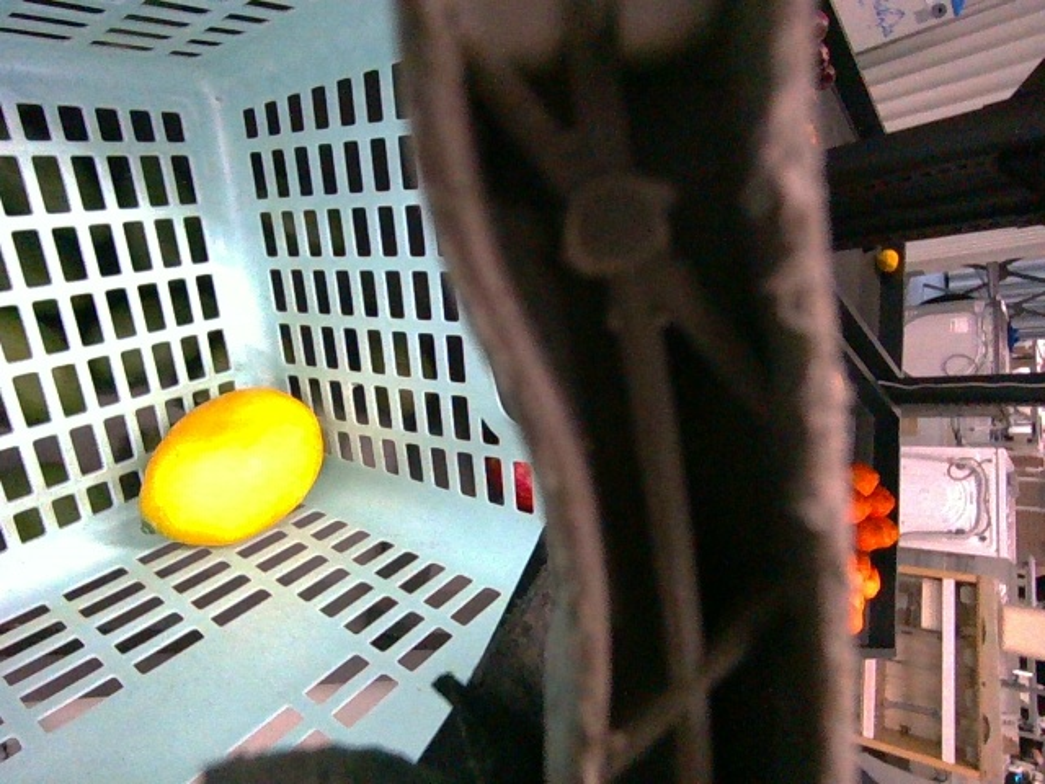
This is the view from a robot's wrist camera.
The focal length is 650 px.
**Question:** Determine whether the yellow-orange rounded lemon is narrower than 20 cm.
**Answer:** Yes.

